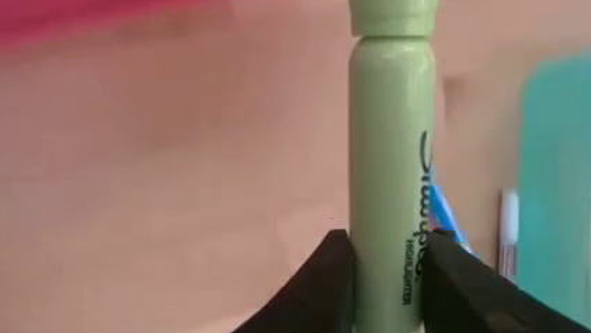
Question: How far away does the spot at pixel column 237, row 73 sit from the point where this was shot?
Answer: ~0.201 m

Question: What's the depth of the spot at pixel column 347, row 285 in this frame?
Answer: ~0.077 m

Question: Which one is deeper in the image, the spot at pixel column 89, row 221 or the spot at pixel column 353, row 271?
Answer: the spot at pixel column 89, row 221

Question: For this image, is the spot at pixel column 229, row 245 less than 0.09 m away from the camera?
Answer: no

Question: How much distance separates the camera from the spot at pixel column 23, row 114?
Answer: ~0.185 m

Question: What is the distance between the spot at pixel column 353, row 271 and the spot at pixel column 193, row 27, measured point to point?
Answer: ~0.146 m

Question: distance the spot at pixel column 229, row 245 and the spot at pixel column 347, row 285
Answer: ~0.144 m

